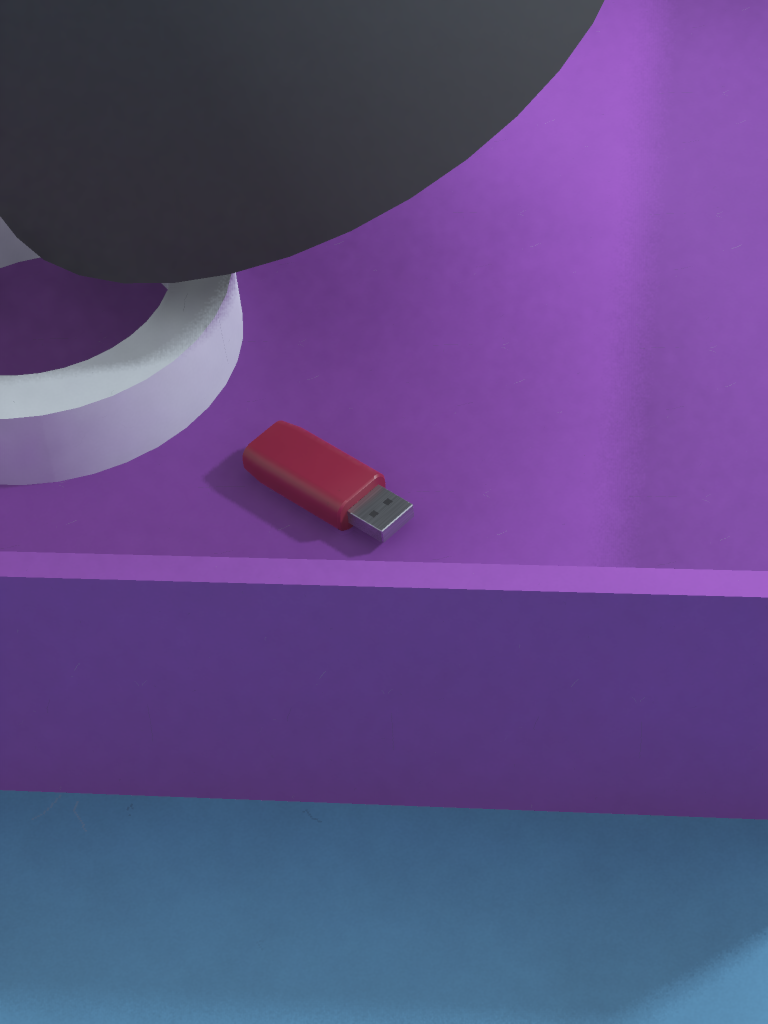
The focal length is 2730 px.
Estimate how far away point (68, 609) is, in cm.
59.6
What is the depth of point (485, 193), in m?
0.781
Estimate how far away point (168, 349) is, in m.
0.709
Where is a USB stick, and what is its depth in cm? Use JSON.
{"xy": [325, 481], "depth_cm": 69.0}
